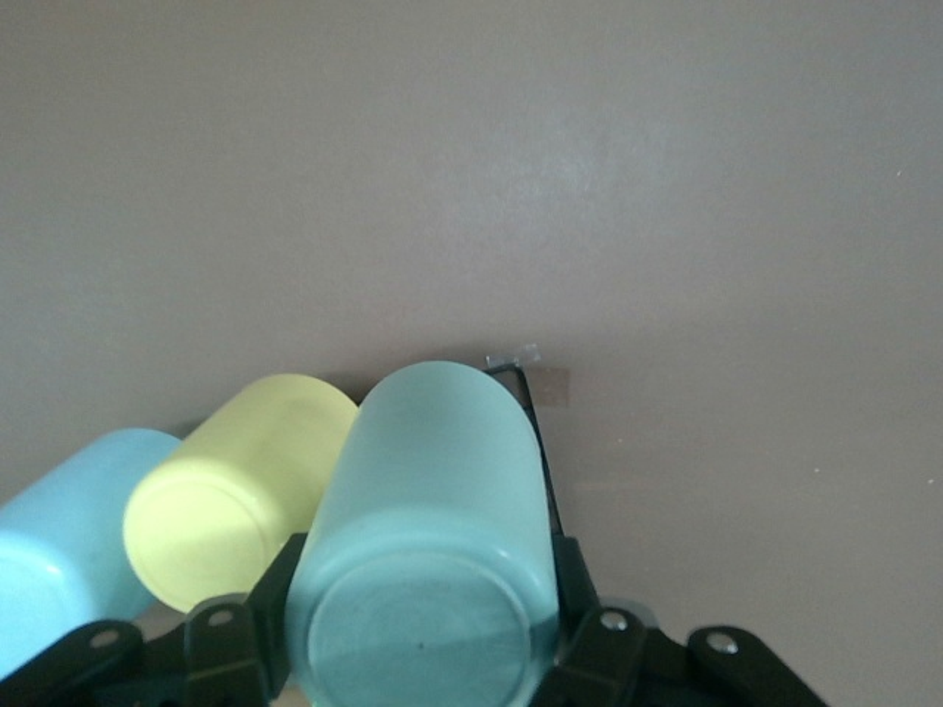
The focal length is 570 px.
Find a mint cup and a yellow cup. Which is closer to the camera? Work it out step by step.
Mint cup: at (433, 486), depth ≈ 11.8 cm
Yellow cup: at (243, 486), depth ≈ 18.3 cm
Comparison: 11.8 < 18.3
Closer to the camera: mint cup
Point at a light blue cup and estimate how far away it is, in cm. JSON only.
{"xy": [59, 539], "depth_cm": 19.6}
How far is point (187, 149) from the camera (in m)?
0.323
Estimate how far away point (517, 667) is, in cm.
11.1
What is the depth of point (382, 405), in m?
0.167
